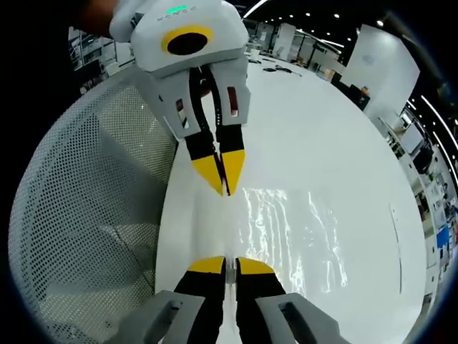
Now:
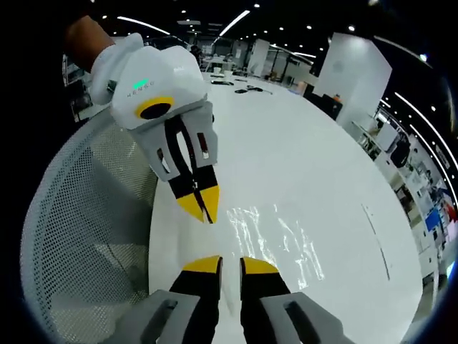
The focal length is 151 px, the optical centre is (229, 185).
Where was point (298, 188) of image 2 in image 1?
[330, 175]
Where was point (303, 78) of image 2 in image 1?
[330, 66]
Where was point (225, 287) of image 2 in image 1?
hidden
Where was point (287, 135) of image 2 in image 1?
[318, 117]
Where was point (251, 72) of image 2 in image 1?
[277, 54]
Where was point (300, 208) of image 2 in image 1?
[331, 198]
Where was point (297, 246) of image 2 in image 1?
[326, 243]
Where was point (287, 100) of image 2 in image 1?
[316, 84]
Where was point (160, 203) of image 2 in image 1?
[172, 177]
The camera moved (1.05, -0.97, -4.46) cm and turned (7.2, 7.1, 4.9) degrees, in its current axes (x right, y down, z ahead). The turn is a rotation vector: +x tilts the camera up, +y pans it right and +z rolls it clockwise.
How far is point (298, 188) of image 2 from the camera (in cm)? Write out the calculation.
Same point in image 1: (330, 175)
Lens distortion: too large to triangulate
Estimated depth ≈ 34.0 cm
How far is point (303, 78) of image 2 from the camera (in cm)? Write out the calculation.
Same point in image 1: (330, 66)
Lens distortion: too large to triangulate
Estimated depth ≈ 455.0 cm
